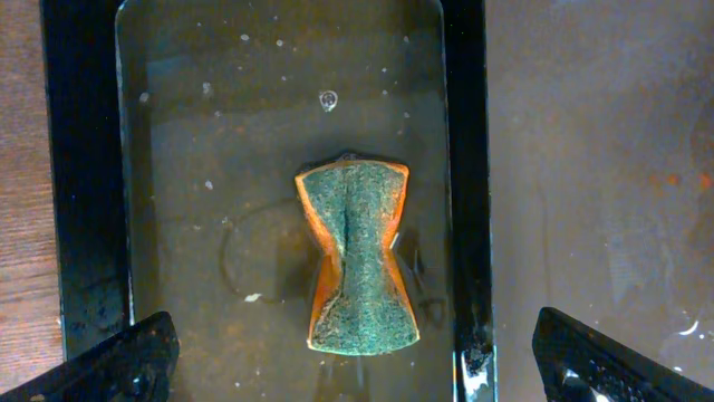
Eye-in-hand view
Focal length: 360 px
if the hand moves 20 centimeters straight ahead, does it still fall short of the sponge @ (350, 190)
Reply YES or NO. NO
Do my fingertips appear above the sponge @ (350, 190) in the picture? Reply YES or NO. NO
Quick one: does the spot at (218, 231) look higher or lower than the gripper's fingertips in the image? higher
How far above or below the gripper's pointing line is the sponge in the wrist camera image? 0.3 centimeters up
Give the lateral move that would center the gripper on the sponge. 0.3 centimeters left
